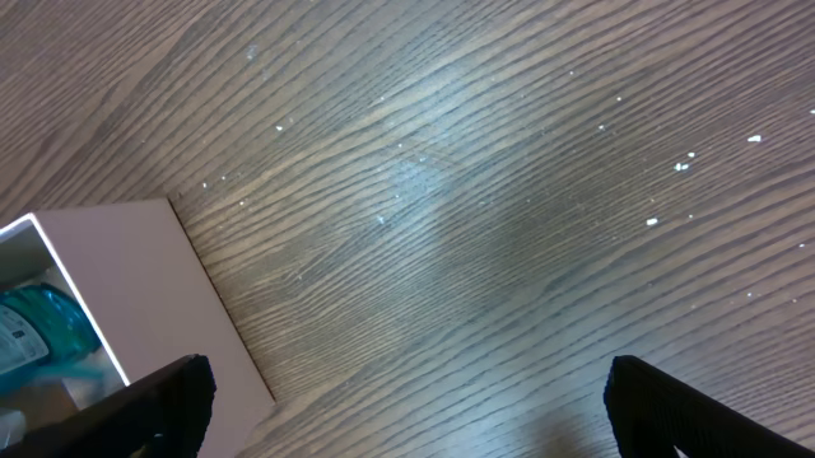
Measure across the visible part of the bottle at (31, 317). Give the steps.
Real span ≈ 7.5 cm
Opposite edges: (20, 287), (52, 372)
Span in pixels = √((52 − 20)² + (372 − 287)²) = 91 px
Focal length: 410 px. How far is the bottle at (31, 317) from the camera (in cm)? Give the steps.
Depth = focal length × real span ÷ span in pixels = 410 × 7.5 ÷ 91 = 33.8 cm
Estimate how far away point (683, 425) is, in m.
0.068
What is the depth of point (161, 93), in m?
0.311
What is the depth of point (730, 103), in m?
0.248
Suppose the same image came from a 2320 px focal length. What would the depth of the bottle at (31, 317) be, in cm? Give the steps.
Depth = focal length × real span ÷ span in pixels = 2320 × 7.5 ÷ 91 = 191.2 cm
